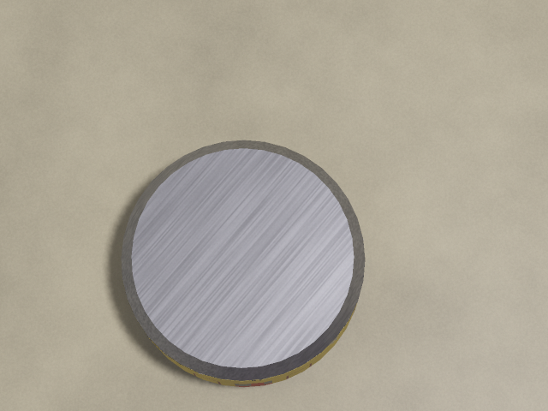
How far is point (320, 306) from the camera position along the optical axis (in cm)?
51.6

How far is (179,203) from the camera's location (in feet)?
1.720

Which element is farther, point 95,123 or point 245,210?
point 95,123

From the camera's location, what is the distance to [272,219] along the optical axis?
523 mm

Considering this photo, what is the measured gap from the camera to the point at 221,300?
0.517m

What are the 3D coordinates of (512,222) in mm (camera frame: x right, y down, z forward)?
(88, 6, 557)

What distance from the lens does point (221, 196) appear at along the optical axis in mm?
524

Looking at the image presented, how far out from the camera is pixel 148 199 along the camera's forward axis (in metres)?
0.525

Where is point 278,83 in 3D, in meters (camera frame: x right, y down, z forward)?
(0.002, -0.046, 0.569)

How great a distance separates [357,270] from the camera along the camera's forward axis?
0.520 m

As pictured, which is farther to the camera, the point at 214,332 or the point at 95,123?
the point at 95,123

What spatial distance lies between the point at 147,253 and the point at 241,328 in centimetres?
4.2

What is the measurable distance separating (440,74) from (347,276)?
97 millimetres

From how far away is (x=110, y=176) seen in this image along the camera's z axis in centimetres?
56.2

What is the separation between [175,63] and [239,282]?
0.099 m

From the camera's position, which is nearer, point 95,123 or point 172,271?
point 172,271

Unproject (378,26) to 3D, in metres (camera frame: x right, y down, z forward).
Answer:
(0.040, -0.068, 0.573)

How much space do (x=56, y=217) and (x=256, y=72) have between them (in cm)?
9.3

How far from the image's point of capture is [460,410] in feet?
1.783

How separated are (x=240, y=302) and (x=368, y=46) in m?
0.118
